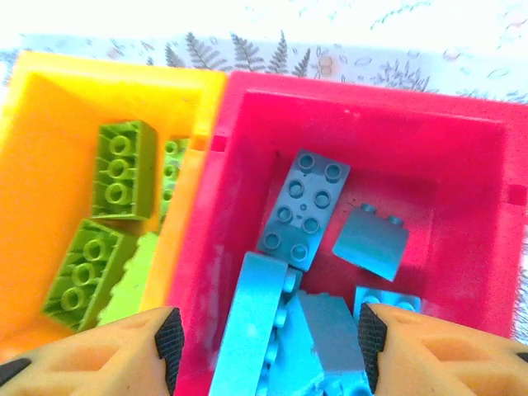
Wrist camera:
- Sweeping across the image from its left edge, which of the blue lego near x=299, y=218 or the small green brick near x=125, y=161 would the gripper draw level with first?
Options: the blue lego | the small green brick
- the small green brick
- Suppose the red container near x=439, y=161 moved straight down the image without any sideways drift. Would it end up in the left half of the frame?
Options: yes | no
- no
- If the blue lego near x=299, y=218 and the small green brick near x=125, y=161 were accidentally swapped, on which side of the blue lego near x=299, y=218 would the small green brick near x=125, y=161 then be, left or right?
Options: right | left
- right
